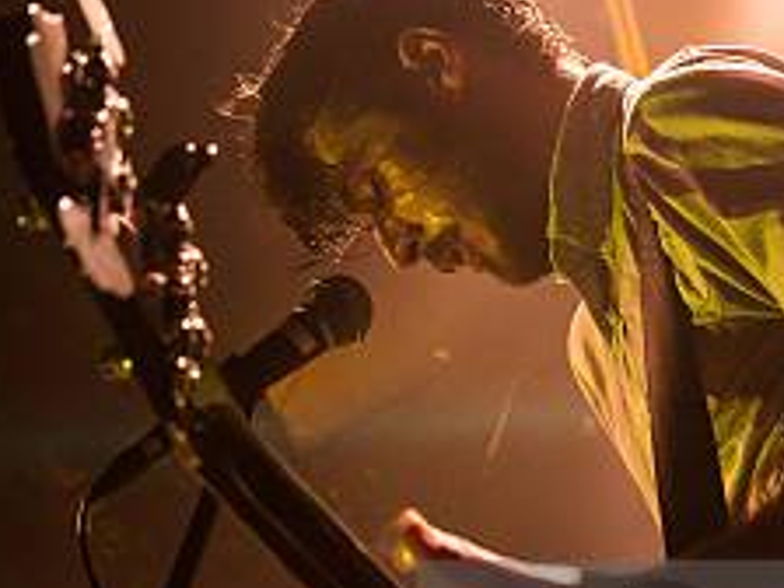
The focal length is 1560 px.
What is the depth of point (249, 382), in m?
1.296
